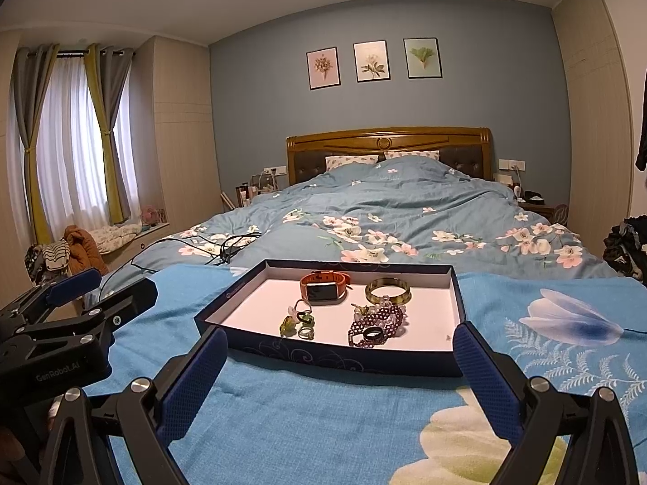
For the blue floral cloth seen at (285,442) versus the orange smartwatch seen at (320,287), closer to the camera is the blue floral cloth.
